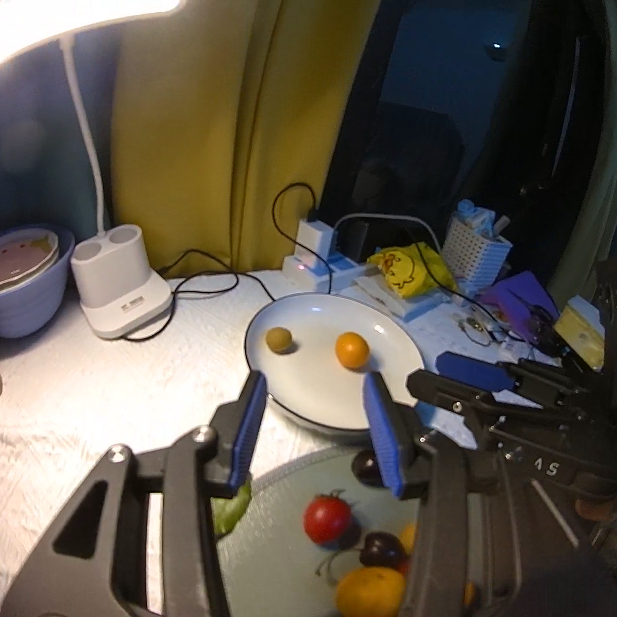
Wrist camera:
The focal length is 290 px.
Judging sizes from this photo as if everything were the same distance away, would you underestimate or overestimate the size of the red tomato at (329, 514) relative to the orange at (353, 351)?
Overestimate
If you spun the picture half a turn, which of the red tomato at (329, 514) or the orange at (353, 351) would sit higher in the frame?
The red tomato
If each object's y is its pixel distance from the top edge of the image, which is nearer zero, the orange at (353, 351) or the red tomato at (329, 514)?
The orange
